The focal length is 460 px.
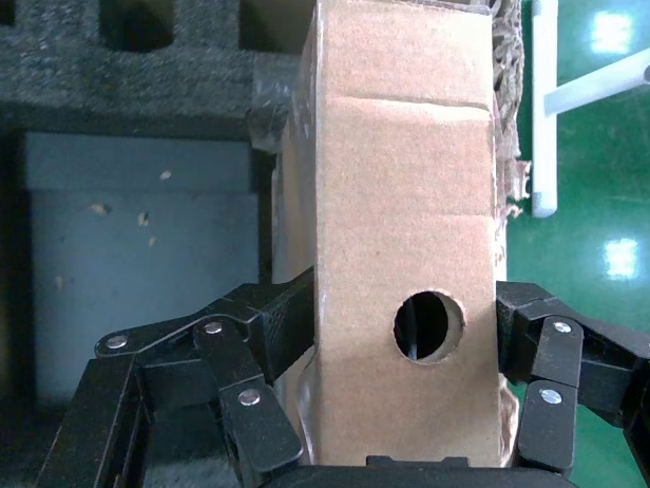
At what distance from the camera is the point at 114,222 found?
387 mm

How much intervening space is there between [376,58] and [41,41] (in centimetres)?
22.9

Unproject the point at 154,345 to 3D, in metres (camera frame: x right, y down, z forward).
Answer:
(-0.038, 0.023, 0.107)

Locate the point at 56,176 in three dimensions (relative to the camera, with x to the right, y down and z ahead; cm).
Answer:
(-20.2, -5.1, 36.8)

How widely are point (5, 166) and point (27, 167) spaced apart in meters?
0.019

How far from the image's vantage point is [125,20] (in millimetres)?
329

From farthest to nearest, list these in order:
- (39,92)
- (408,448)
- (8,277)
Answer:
(8,277), (39,92), (408,448)

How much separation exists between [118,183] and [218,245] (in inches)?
3.55

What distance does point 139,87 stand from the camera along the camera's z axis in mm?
284

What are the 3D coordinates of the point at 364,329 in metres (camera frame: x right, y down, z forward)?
(0.011, 0.023, 0.126)

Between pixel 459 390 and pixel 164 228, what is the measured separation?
1.051ft

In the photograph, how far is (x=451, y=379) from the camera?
127mm

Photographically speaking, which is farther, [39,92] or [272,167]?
[272,167]

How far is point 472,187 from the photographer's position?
13.1cm

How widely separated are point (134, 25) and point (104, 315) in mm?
223

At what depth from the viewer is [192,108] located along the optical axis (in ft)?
0.950

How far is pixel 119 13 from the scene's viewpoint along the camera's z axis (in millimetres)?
322

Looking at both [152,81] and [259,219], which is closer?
[152,81]

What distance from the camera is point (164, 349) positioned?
0.355 feet

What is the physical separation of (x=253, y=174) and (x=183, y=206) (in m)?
0.064

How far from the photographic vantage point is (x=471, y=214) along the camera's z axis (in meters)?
0.131

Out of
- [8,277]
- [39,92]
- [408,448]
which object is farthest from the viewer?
[8,277]

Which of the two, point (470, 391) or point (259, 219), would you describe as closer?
point (470, 391)
